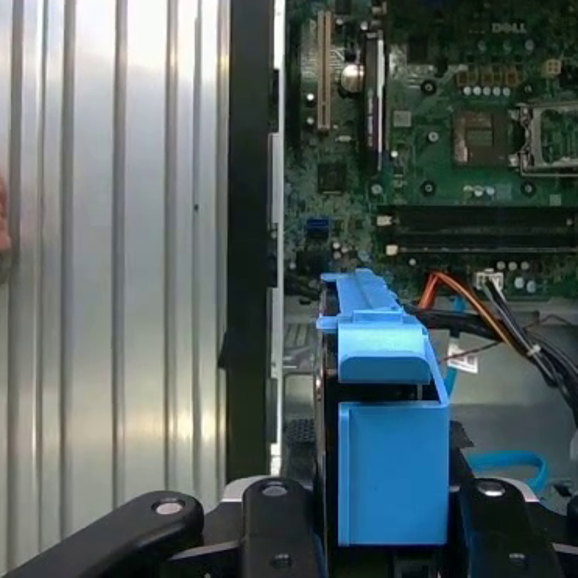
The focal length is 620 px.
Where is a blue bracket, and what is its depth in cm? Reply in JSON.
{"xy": [391, 441], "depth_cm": 11.2}
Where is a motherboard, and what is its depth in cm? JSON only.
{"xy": [447, 125], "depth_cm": 46.1}
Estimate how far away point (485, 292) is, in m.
0.43
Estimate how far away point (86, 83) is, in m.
0.48
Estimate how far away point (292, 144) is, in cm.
45.6
